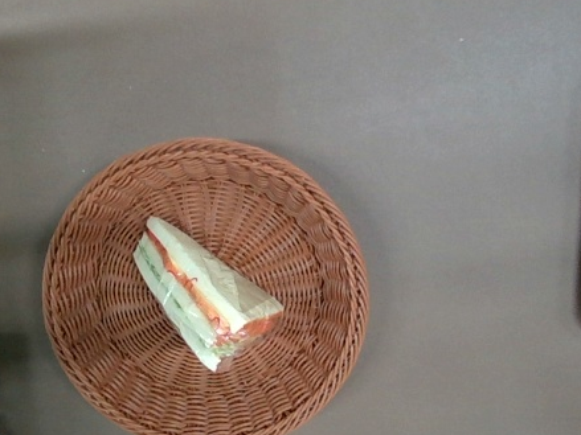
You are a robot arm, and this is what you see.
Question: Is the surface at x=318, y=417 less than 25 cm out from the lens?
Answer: Nope

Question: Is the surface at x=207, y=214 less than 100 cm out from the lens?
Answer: Yep

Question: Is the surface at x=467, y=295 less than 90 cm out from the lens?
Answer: Yep

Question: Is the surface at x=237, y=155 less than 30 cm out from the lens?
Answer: Nope

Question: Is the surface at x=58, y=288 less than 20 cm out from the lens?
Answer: Nope

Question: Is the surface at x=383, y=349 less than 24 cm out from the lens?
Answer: Nope

